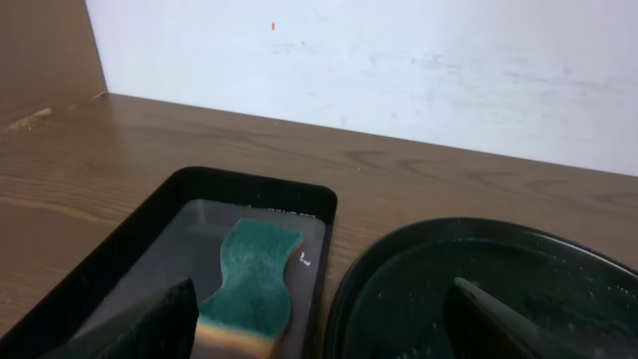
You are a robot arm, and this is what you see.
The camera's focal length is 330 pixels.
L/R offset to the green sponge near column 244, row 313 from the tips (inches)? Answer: Left: 2.2 in
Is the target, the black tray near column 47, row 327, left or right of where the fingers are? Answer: Left
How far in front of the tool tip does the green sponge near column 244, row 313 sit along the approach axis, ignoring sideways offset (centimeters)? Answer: Approx. 10.0 cm
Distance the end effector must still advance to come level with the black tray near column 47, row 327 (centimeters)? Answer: Approx. 8.2 cm
